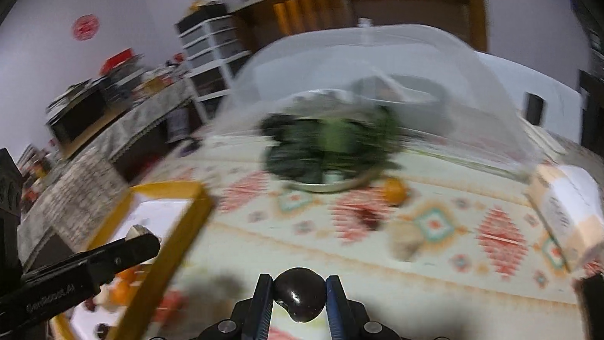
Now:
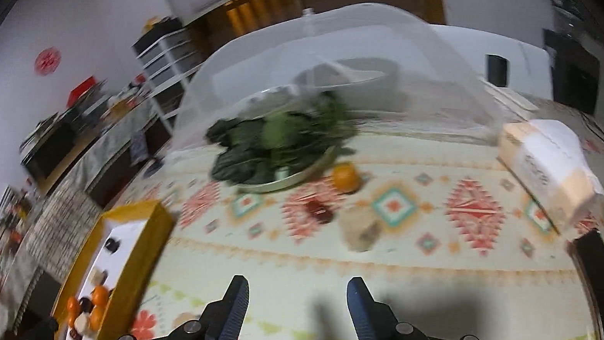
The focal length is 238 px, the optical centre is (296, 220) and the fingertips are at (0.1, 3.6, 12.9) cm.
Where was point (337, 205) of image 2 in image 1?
[383, 215]
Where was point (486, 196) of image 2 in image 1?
[513, 228]
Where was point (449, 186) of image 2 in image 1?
[482, 214]
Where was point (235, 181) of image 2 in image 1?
[287, 176]
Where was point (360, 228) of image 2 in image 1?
[407, 240]
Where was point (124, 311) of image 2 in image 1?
[152, 289]
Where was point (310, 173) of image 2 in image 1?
[361, 181]
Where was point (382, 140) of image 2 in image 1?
[427, 160]
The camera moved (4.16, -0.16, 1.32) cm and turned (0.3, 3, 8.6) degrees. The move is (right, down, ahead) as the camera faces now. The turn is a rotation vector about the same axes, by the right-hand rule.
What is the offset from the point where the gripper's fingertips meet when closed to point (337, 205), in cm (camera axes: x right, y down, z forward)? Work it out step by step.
Match in image 1: (383, 215)
Lens distortion: too large to triangulate
Estimated depth ≈ 25.9 cm
Right of the camera = (x − centre x) × depth ÷ focal length = (337 − 296) × 25.9 ÷ 238 = 4.5 cm
Down from the camera = (y − centre y) × depth ÷ focal length = (205 − 220) × 25.9 ÷ 238 = -1.6 cm
Offset = (right, down, depth) − fingertips = (4.5, -1.6, 25.9) − (0.1, 3.6, 12.9) = (4.4, -5.2, 13.0) cm
Between the fingers? no
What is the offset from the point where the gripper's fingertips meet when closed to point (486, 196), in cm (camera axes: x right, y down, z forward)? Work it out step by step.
Match in image 1: (513, 228)
Lens distortion: too large to triangulate
Estimated depth ≈ 20.0 cm
Right of the camera ≈ 21.0 cm
Down from the camera ≈ -2.6 cm
Offset = (right, down, depth) − fingertips = (21.0, -2.6, 20.0) − (0.1, 3.6, 12.9) = (20.9, -6.2, 7.1) cm
Between the fingers? no
